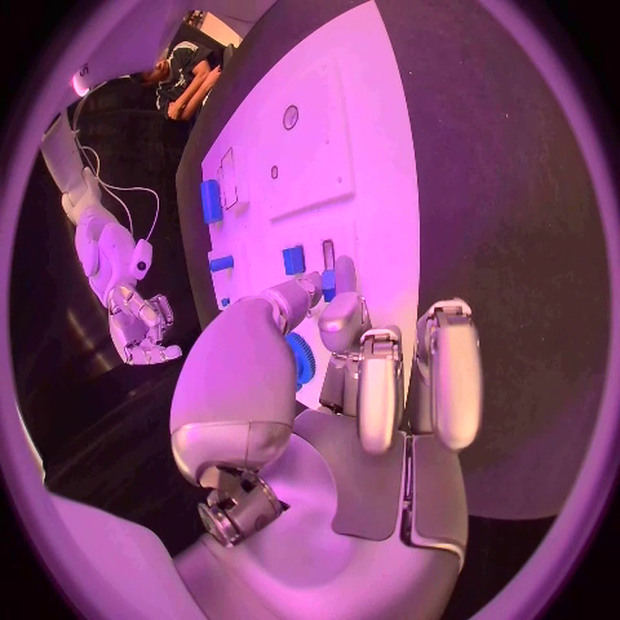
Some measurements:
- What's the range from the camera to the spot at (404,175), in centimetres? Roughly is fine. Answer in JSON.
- {"answer_cm": 11}
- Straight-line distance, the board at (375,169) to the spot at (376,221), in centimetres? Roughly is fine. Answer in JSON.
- {"answer_cm": 3}
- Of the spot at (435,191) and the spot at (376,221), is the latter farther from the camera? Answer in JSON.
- {"answer": true}
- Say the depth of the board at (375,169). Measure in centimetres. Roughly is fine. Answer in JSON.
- {"answer_cm": 12}
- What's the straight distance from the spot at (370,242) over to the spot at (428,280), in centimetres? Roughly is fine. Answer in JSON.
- {"answer_cm": 5}
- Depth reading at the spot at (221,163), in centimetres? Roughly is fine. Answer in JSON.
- {"answer_cm": 22}
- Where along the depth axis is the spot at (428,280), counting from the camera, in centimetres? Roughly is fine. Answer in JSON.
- {"answer_cm": 12}
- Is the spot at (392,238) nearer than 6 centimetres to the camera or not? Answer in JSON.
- {"answer": false}
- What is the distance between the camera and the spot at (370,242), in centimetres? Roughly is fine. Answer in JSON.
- {"answer_cm": 14}
